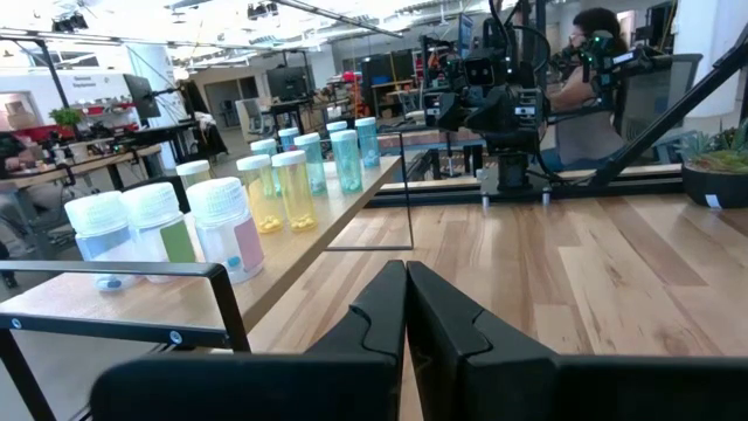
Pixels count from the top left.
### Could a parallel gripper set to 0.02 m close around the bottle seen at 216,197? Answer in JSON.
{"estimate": false}

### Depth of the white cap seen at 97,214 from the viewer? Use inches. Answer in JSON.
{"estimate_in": 9.2}

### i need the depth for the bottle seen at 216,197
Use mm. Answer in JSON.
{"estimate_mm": 226}

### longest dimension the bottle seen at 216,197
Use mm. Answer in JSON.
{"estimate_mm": 64}

